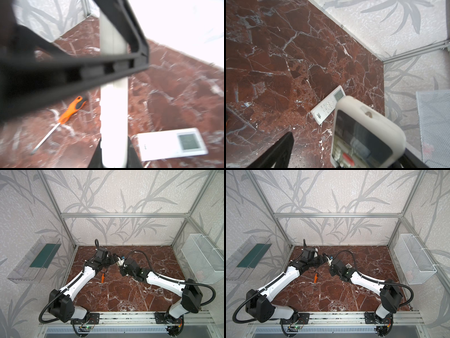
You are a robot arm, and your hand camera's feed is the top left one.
Who's farther from the camera here, the spot at 56,127 or the spot at 146,138?
the spot at 56,127
I want to know how far the spot at 146,138 is from the spot at 56,127.
10.1 inches
What's the depth of the spot at 192,108 in this frame?
11.5 inches
